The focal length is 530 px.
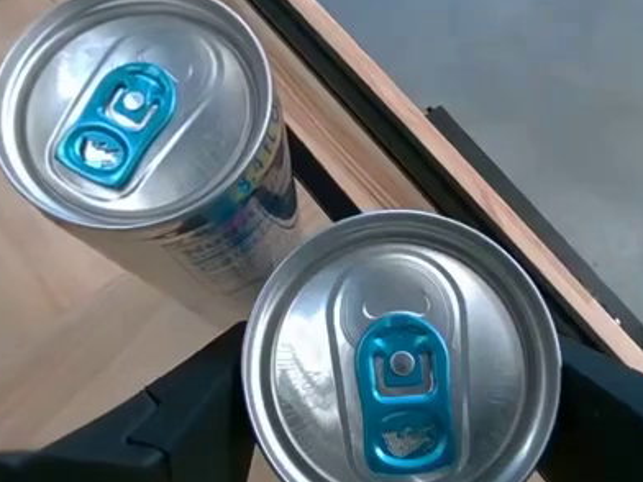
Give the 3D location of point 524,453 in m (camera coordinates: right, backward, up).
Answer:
(0.032, -0.082, -0.034)

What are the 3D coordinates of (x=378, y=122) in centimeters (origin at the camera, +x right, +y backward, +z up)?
(4.4, -40.3, 9.0)

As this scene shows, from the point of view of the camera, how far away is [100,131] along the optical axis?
3.85 inches

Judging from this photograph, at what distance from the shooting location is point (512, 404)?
0.279ft

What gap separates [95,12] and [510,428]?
0.107 metres

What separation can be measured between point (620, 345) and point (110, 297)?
31.9 cm

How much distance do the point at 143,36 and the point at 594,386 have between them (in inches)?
3.92

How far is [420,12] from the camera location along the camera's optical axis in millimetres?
1463

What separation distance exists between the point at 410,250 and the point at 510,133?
1.367 m

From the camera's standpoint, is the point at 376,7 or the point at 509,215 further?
the point at 376,7

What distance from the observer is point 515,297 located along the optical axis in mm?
90

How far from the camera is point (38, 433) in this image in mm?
211

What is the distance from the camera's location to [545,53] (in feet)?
4.646

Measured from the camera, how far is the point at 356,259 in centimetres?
9.4

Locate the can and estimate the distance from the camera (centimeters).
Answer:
[396,372], 8.8 centimeters

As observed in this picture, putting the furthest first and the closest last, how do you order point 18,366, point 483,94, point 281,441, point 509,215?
point 483,94
point 509,215
point 18,366
point 281,441

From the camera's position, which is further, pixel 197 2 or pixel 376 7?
pixel 376 7

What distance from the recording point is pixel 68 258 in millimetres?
385
